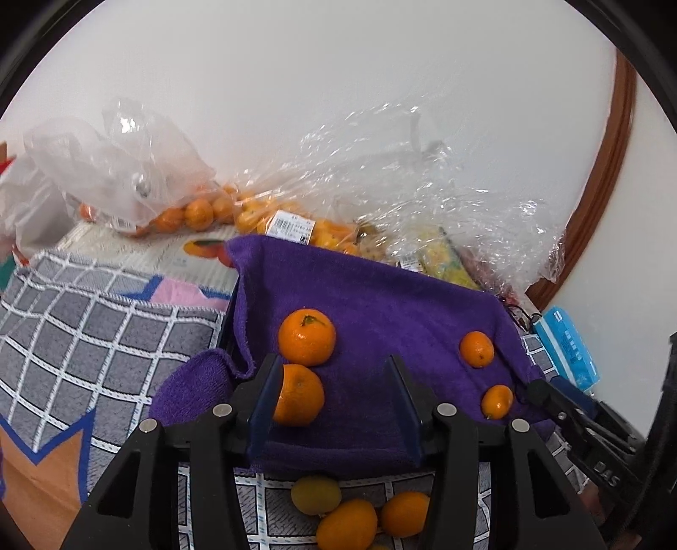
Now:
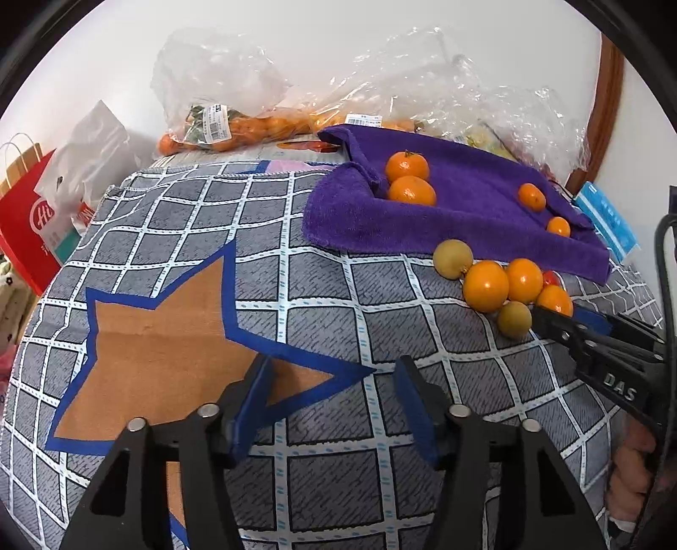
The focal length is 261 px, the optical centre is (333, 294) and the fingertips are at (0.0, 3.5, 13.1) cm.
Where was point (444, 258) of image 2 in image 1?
[304, 496]
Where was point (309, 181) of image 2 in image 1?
[185, 335]
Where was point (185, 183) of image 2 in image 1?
[71, 298]
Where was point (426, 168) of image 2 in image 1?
[330, 340]
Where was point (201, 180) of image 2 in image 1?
[86, 297]
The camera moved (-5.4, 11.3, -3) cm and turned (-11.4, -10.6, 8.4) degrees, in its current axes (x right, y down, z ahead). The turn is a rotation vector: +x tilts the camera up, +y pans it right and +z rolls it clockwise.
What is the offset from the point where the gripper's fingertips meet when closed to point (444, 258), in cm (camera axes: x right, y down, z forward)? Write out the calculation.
Match in image 1: (304, 496)
Lens distortion: too large to triangulate
Depth by eye ~ 16.0 cm
Right of the camera ~ 7.3 cm
Down from the camera ~ -2.3 cm
Offset = (right, down, depth) - fingertips = (7.3, -2.3, 16.0) - (0.0, 3.5, 13.1) = (7.3, -5.8, 2.9) cm
Between the fingers? no
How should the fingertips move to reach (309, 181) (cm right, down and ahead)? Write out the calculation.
Match in image 1: (185, 335)
Lens distortion: too large to triangulate
Depth by eye ~ 22.6 cm
Right of the camera ~ -2.2 cm
Down from the camera ~ -10.5 cm
Offset = (right, down, depth) - fingertips = (-2.2, -10.5, 22.6) - (0.0, 3.5, 13.1) = (-2.2, -14.0, 9.5) cm
Between the fingers? no
